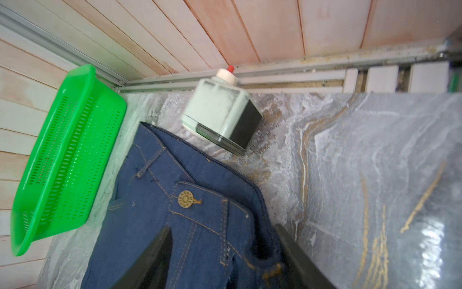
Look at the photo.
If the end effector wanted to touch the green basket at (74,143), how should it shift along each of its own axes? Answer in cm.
28.3 cm to the left, 6.0 cm down and 22.6 cm forward

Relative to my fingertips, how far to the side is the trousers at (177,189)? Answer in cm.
5.8 cm to the left

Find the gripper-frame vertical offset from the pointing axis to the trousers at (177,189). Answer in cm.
7.3 cm down

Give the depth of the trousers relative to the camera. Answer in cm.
23.2 cm

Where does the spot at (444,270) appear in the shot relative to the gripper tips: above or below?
below

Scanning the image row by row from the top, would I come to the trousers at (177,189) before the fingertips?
yes

